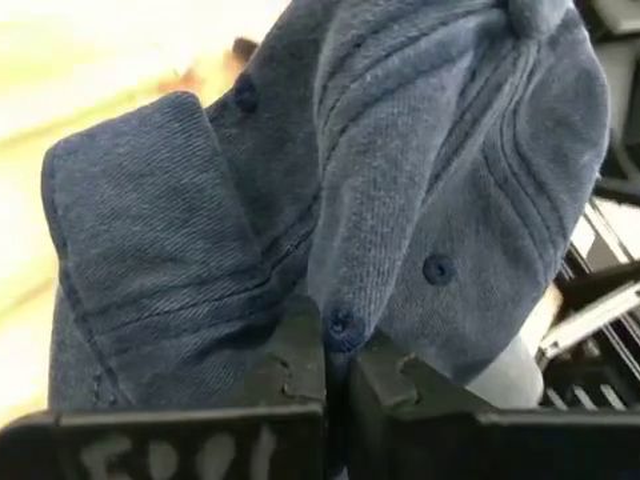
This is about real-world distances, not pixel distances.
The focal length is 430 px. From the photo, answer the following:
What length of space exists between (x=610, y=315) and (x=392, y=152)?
0.61m

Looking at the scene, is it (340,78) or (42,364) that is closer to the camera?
(340,78)

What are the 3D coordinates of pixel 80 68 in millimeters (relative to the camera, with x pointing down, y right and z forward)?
(-152, -212, 367)

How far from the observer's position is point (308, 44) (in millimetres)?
113

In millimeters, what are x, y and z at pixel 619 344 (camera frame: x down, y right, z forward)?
(151, 429, 644)

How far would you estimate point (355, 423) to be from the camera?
0.08m

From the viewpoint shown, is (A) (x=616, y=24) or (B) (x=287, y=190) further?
(A) (x=616, y=24)

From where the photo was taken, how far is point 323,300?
0.304 feet

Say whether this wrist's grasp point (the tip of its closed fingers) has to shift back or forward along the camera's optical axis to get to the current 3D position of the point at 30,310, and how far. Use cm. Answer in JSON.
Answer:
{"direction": "forward", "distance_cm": 17.8}

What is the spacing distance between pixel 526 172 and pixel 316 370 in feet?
0.29

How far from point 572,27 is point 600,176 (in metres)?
0.82

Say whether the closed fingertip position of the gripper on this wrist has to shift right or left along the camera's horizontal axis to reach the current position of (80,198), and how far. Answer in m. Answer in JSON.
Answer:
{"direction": "left", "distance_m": 0.065}

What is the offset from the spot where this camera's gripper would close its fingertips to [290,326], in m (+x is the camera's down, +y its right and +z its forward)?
(-0.002, -0.009, -0.021)

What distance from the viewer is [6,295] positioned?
11.13 inches

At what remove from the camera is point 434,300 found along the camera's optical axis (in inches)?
4.70

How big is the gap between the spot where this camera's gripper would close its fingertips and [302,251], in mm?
20

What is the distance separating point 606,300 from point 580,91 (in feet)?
1.83

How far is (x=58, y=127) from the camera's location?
34.0 centimetres

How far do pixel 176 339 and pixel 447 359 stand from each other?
74mm

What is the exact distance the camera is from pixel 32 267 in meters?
0.30

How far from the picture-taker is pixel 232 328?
0.11 m

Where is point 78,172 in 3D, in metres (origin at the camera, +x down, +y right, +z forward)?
(-0.018, -0.064, 0.109)

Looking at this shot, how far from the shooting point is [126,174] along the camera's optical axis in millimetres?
110

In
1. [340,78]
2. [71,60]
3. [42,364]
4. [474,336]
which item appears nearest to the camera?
[340,78]

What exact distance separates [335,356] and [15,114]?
366mm

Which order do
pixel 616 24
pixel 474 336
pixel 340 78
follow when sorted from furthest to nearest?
pixel 616 24
pixel 474 336
pixel 340 78

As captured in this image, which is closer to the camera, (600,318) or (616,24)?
(600,318)
